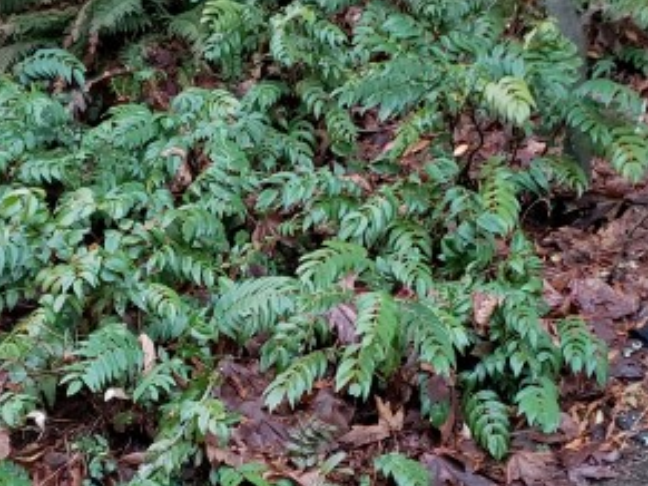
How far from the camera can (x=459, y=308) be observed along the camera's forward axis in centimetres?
425

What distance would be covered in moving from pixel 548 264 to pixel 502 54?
85cm

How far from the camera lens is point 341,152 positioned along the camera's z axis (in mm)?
5061

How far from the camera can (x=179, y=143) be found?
4861 mm

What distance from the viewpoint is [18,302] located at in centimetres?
437

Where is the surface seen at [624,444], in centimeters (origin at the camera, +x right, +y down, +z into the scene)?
(100, 68, 407)

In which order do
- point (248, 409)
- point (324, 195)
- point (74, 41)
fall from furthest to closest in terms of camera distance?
point (74, 41) > point (324, 195) > point (248, 409)

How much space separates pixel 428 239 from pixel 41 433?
1606 millimetres

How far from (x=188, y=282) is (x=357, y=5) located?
2433 millimetres

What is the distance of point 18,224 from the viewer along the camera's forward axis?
434cm

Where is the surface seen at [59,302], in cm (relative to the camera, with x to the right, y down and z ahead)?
(-91, 20, 406)

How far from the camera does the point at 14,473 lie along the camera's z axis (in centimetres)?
373

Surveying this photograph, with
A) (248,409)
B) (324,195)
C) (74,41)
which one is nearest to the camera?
(248,409)

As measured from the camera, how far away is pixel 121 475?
12.8 feet

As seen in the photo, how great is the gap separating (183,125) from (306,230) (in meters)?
0.77

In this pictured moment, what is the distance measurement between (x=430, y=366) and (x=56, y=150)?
1.95 meters

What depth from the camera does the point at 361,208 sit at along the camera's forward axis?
14.9ft

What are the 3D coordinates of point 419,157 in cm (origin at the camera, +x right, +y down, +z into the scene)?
(39, -35, 506)

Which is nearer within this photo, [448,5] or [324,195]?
[324,195]

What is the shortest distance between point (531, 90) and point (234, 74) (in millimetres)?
1441

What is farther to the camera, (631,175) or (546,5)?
(546,5)

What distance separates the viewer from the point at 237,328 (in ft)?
13.7
